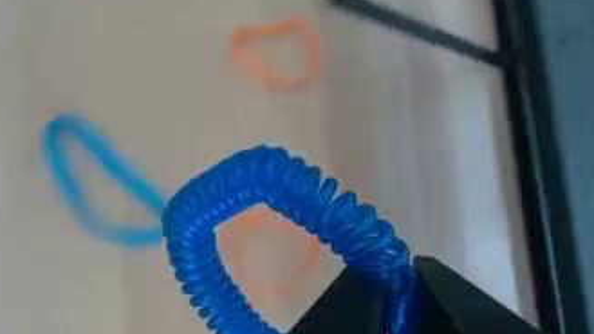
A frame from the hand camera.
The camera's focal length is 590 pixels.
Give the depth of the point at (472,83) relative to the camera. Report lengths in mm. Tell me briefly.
In camera coordinates, the point at (472,83) has a depth of 528 mm.
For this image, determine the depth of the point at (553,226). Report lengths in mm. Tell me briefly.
The camera is separated from the point at (553,226) by 277 mm.
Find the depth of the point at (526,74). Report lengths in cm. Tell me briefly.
In camera coordinates, the point at (526,74) has a depth of 29.9 cm.
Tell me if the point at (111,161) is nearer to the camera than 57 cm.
Yep.
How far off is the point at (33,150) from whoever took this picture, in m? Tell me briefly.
The distance between the lens and the point at (33,150) is 0.277 m.
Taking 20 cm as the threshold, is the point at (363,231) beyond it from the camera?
Nope.
